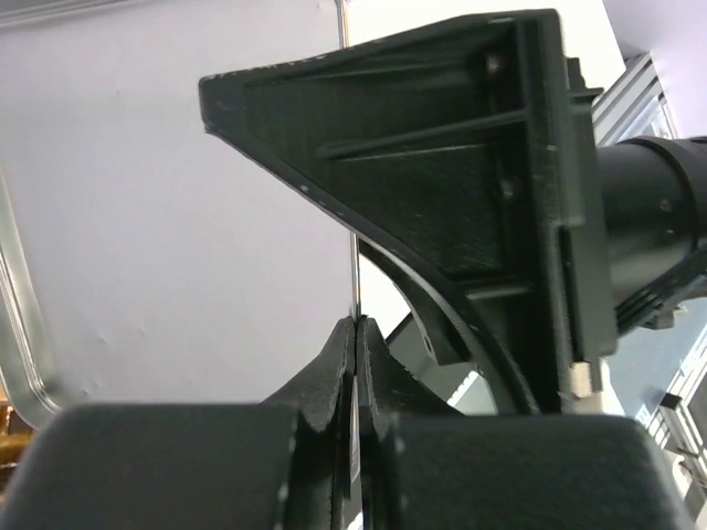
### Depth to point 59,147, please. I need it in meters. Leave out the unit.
0.32

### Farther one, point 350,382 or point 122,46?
point 122,46

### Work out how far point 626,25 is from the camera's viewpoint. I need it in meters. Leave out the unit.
0.65

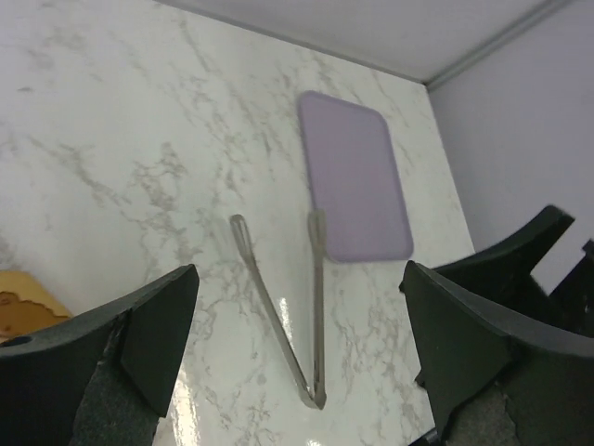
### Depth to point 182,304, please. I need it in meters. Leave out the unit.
0.13

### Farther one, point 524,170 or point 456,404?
point 524,170

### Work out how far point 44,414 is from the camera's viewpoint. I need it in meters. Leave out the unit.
0.06

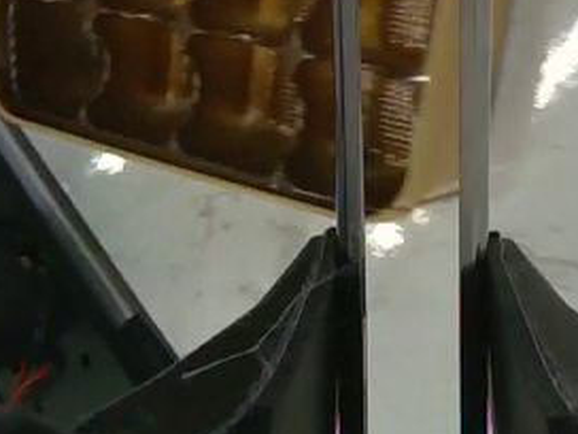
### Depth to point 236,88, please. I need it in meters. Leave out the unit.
0.29

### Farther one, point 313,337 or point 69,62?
point 69,62

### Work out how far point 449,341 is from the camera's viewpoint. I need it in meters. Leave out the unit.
0.30

